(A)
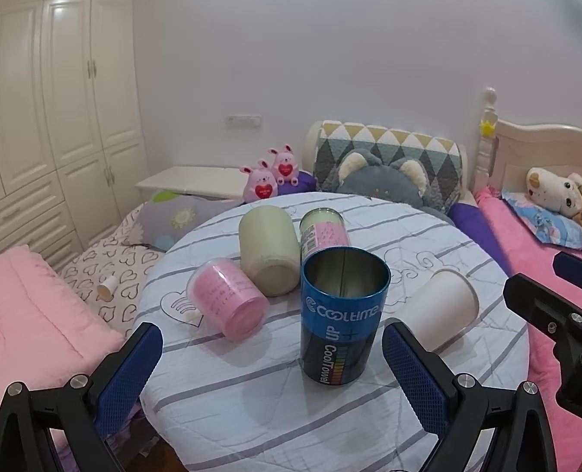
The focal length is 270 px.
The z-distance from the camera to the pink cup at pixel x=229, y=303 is 234 mm.
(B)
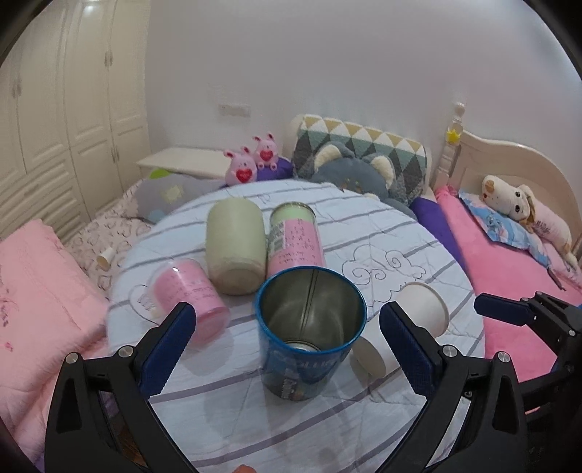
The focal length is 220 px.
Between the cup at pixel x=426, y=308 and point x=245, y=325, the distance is 183 mm.
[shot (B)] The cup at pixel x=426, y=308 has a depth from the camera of 173 mm.
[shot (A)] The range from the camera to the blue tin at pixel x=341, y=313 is 165 mm.
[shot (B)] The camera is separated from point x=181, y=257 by 287 mm.
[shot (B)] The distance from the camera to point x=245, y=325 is 220 mm.
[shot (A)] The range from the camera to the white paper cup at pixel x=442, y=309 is 213 mm.
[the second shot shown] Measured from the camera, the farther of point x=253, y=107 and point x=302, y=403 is point x=253, y=107.
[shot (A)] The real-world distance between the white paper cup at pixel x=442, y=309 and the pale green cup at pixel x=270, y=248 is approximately 193 mm.
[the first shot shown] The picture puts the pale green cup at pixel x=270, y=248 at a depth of 297 mm.
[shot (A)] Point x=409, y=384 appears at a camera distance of 80 mm.
